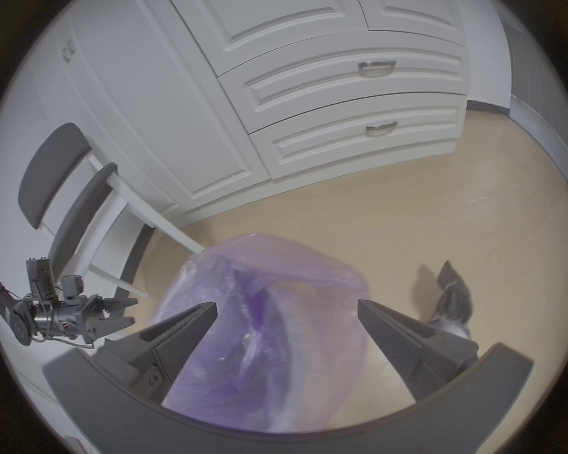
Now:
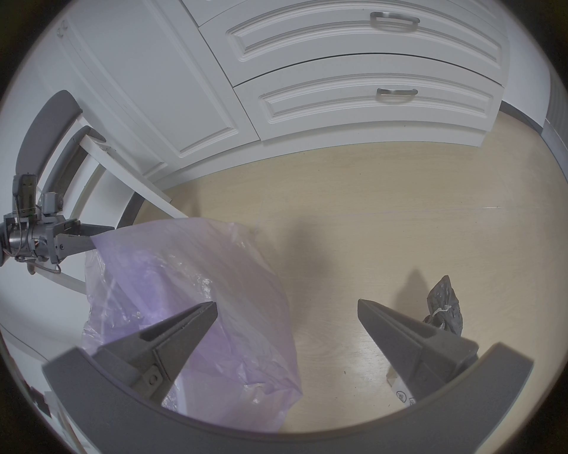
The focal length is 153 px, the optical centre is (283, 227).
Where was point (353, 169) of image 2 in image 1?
[354, 195]
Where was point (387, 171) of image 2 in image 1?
[382, 192]
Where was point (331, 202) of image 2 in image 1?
[343, 225]
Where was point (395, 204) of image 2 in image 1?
[394, 217]
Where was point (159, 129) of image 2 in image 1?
[174, 171]
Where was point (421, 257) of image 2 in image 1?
[424, 254]
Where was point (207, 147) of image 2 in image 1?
[222, 188]
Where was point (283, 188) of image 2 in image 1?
[298, 219]
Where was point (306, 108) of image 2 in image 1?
[310, 149]
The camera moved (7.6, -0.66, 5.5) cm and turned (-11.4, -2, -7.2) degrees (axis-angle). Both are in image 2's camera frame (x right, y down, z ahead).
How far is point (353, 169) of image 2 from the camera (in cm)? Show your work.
In image 1: (354, 195)
Lens distortion: small
Corrected for the turn = (354, 195) rotated by (11.4, 2, 7.2) degrees = (371, 171)
Parallax in x = 371 - 353 = 18 px
Pixels from centre = 371 - 283 = 88 px
Depth = (focal length * move right - pixels from centre * move ahead) / parallax = (153 * 7.6 - 88 * 5.5) / 18 = (1162.8 - 484) / 18 = 678.8 / 18 = 37.7 cm
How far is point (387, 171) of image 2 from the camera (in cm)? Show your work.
In image 1: (382, 192)
Lens distortion: too large to triangulate
Depth by eye: about 34.6 cm
